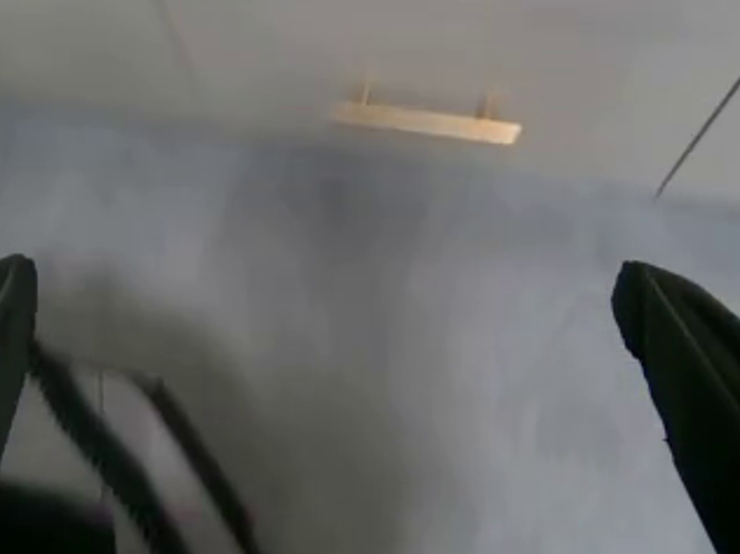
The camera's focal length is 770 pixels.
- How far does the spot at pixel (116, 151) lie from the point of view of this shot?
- 81.2 cm.
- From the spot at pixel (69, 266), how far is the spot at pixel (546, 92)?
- 49.9 cm.
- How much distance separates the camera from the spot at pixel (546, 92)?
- 56.3 cm.
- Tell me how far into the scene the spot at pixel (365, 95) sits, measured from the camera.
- 60.2 cm.
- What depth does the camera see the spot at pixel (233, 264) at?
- 77.2 cm.
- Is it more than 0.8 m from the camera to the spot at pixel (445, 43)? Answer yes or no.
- No.
